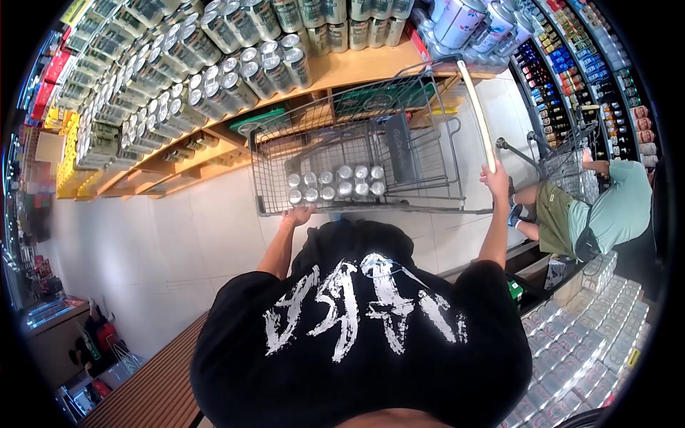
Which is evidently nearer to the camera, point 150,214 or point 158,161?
point 158,161

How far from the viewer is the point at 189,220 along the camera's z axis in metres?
1.387

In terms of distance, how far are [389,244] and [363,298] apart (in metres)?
0.292

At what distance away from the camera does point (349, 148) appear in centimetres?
101.4

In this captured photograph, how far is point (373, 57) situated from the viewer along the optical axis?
628 millimetres

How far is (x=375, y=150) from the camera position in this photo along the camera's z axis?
1000mm

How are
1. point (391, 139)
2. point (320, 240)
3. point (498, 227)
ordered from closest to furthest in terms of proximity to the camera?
1. point (498, 227)
2. point (320, 240)
3. point (391, 139)

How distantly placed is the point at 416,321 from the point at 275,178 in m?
0.879

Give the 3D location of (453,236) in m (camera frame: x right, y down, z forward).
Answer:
(0.837, 0.169, 1.383)

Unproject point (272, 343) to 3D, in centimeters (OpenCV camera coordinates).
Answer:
(-7.6, 16.1, 22.6)

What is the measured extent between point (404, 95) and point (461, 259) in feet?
4.082

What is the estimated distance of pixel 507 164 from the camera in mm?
1239

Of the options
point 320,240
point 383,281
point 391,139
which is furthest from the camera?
point 391,139

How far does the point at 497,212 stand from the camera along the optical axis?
434 millimetres

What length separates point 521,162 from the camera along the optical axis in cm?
120.3

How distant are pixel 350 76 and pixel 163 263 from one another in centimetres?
201.1

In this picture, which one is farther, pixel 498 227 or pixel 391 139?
pixel 391 139

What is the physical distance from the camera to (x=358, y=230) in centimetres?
62.9

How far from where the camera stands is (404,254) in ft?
1.844

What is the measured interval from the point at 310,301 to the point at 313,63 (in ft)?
2.390

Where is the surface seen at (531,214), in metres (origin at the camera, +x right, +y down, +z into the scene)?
(1.665, 0.019, 1.296)

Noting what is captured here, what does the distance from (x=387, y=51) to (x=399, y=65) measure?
6.8 cm

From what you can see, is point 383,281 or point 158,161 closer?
point 383,281
